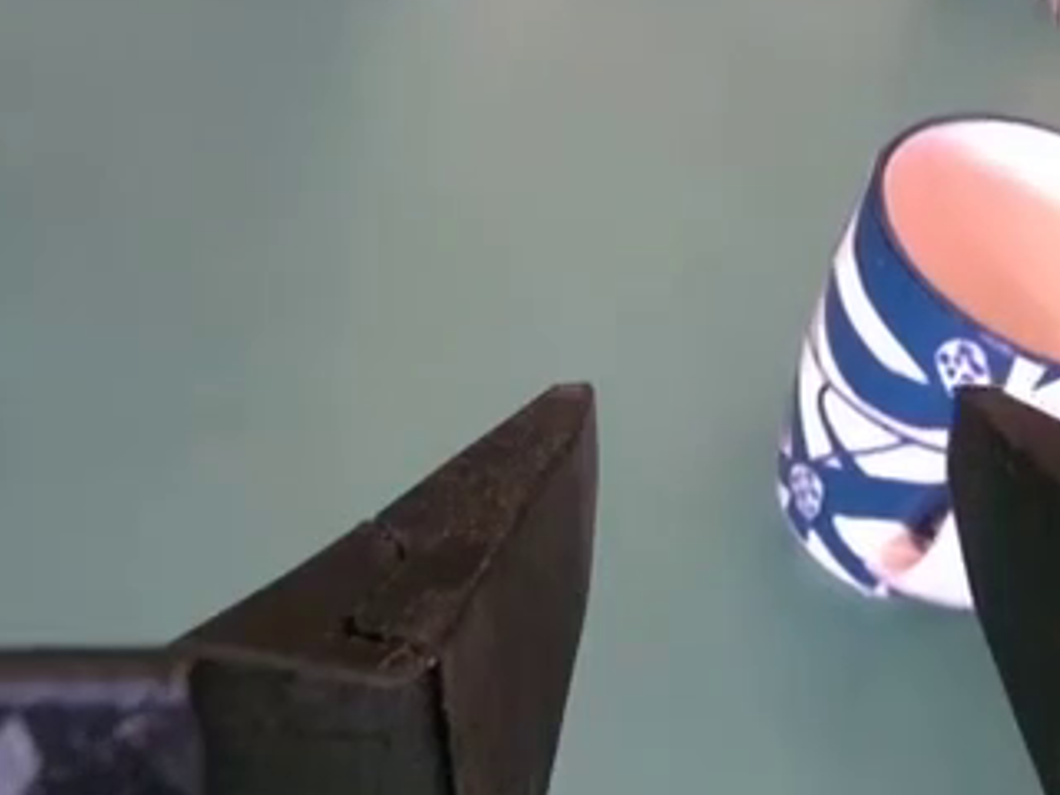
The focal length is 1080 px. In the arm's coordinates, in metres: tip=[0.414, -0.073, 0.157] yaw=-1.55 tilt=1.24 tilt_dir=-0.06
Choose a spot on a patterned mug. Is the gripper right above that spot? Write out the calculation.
Patterned mug: at (1002, 346)
Going straight down, the gripper lands: below the picture
Offset right in the picture ~ 0.067 m
Offset up in the picture ~ 0.078 m
Picture right, in the arm's axes = (cos(yaw), sin(yaw)) = (cos(-1.55), sin(-1.55)) = (0.021, -1.000)
Picture up, in the arm's axes = (-sin(yaw), cos(yaw)) = (1.000, 0.021)
Move = offset right * picture right + offset up * picture up = 0.067 * (0.021, -1.000) + 0.078 * (1.000, 0.021) = (0.079, -0.065) m
New position = tip + move = (0.414, -0.073) + (0.079, -0.065) = (0.493, -0.138) m
Distance to move = sqrt(0.079**2 + (-0.065)**2) = 0.102 m
Lined up (within 0.02 m)? 0.102 >= 0.02, so no
